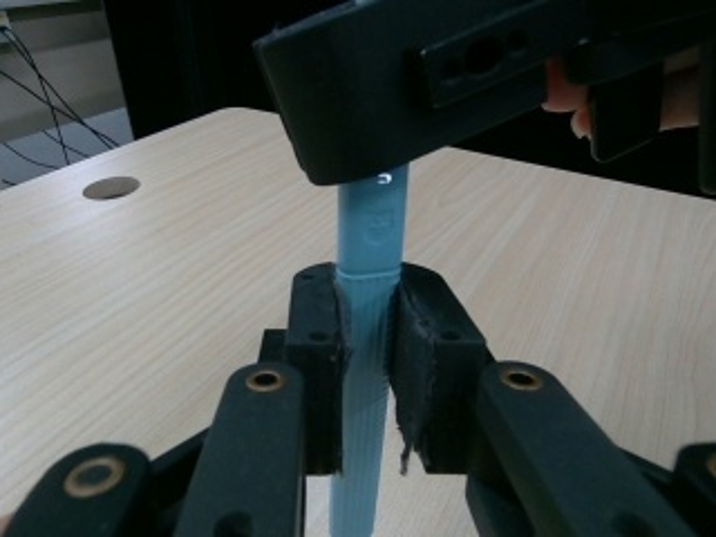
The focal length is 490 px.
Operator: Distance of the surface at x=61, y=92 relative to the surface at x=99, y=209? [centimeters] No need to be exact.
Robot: Around 139 centimeters, point to point.
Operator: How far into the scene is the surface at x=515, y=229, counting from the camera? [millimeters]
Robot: About 371 millimeters.
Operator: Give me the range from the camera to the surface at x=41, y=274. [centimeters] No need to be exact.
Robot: Looks like 31 centimeters.
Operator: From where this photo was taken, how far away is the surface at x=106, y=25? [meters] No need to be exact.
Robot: 1.50 meters.
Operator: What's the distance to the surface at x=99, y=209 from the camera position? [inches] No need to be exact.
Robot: Somewhere near 15 inches.
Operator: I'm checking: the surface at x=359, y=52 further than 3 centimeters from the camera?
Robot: yes
